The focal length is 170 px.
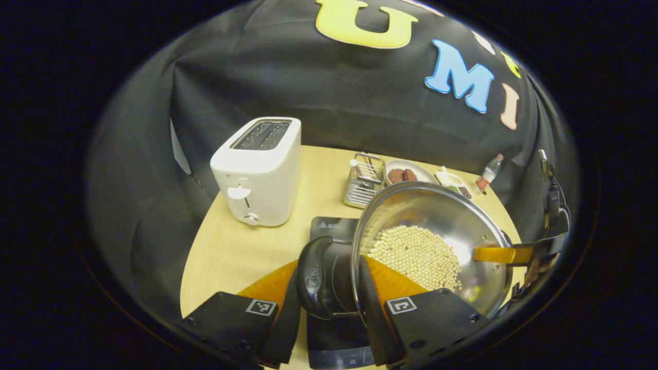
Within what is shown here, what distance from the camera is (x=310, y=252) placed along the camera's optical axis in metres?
0.113

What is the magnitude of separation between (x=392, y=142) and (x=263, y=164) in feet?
1.692

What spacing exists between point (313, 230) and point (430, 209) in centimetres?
19.4

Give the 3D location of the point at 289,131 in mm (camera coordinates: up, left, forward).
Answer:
(119, 71, 279)

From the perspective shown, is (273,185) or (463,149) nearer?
(273,185)

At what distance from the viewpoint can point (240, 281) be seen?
0.682 feet

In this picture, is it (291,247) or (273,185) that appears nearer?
(273,185)

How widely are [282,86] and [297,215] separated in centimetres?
42.4

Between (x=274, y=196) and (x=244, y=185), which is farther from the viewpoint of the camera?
(x=274, y=196)

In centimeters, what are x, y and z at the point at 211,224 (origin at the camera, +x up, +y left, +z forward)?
(-8.7, 24.7, 27.5)

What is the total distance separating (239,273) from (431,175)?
2.087ft

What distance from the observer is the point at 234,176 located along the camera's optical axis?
193 mm

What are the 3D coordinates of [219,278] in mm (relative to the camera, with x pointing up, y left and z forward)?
(-180, 192, 200)

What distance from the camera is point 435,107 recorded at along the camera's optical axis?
432 millimetres

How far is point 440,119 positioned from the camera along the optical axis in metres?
0.467

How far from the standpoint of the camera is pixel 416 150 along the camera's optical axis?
0.584 m

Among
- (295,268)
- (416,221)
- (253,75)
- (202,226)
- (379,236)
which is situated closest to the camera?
(295,268)

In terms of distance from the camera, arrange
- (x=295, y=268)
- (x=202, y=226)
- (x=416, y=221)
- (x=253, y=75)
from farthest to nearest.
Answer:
(x=253, y=75) → (x=202, y=226) → (x=416, y=221) → (x=295, y=268)

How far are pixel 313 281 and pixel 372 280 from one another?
1.62 inches

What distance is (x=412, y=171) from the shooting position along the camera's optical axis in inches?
19.74

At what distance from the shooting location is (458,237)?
20.5cm

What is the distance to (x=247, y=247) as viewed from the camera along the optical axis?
0.858 feet

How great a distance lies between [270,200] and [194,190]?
66.0cm
